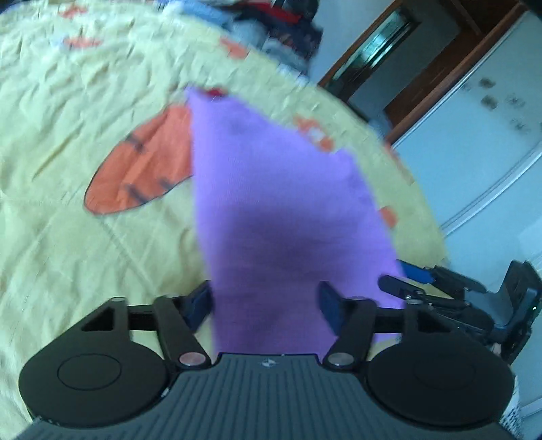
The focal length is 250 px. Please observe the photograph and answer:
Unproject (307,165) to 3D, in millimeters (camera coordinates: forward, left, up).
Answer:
(272, -43, 70)

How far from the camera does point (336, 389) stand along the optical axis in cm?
5.0

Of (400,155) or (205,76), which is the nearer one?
(205,76)

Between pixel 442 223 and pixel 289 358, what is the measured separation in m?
1.12

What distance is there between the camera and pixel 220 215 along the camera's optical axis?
0.17m

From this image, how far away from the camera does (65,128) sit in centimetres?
16.5

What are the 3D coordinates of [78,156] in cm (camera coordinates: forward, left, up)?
(16.3, 15.8, 6.1)

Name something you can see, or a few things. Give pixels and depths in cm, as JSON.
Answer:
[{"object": "small purple garment", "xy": [278, 202], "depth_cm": 21.1}, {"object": "yellow bedspread", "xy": [84, 101], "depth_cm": 19.2}]

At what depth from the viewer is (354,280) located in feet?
0.74

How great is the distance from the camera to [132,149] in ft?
0.65

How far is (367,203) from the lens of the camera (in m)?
0.31

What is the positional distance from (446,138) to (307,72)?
4.595 ft

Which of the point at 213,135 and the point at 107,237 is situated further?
the point at 213,135

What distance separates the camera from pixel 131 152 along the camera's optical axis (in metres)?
0.20

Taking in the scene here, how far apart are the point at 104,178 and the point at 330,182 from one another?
22.9cm

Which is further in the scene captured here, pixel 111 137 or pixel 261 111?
pixel 261 111

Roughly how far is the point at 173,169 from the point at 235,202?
0.250ft

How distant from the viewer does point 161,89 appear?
26.8 centimetres
